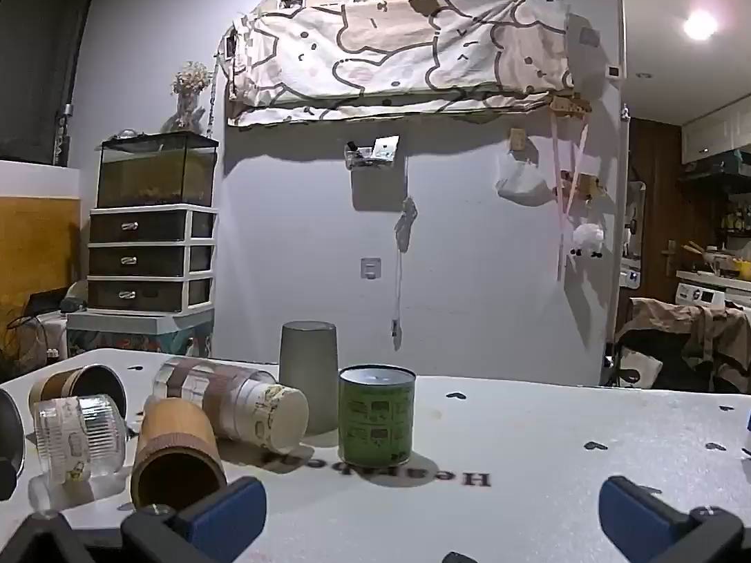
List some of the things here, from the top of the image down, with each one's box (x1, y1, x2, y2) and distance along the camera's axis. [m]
1. flower vase: [174, 91, 201, 133], 1.222 m
2. glass fish tank: [97, 131, 218, 208], 1.175 m
3. clear glass cup: [278, 321, 339, 435], 0.545 m
4. clear jar: [153, 357, 309, 452], 0.467 m
5. green tin can: [339, 365, 416, 468], 0.463 m
6. metal cup: [28, 365, 127, 418], 0.436 m
7. clear jar: [32, 395, 127, 486], 0.346 m
8. brown bamboo cup: [131, 398, 227, 510], 0.352 m

